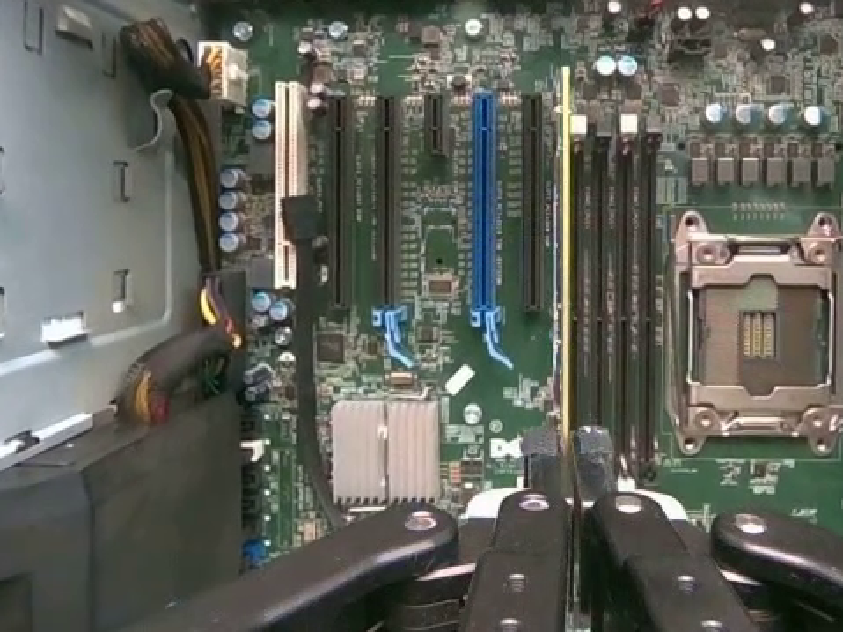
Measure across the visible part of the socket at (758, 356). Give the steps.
True size ≈ 8.4 cm
Edges: (758, 236), (758, 437)
Size in pixels = 437 − 236 = 201 px
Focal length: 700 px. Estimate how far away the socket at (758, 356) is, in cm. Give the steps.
Depth = focal length × true size ÷ size in pixels = 700 × 8.4 ÷ 201 = 29.3 cm
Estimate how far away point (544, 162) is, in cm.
29.5
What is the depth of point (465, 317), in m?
0.298
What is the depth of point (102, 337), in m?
0.231
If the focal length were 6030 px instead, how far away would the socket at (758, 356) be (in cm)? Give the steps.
Depth = focal length × true size ÷ size in pixels = 6030 × 8.4 ÷ 201 = 252.0 cm
